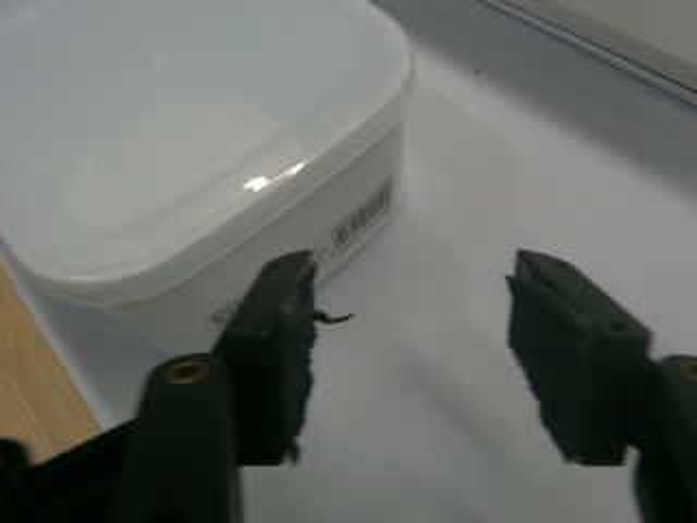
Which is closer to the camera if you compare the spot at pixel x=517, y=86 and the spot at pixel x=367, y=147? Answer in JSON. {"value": "spot at pixel x=367, y=147"}
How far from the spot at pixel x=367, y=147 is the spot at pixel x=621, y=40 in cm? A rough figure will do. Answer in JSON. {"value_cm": 14}
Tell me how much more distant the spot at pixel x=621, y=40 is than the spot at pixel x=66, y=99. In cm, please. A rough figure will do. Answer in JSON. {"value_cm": 6}
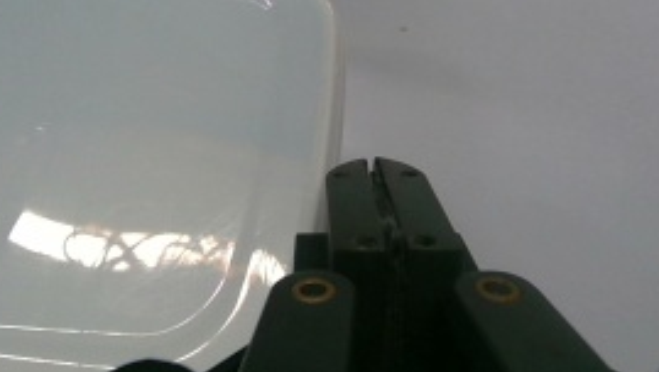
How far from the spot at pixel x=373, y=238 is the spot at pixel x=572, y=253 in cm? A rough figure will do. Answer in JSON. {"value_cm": 11}
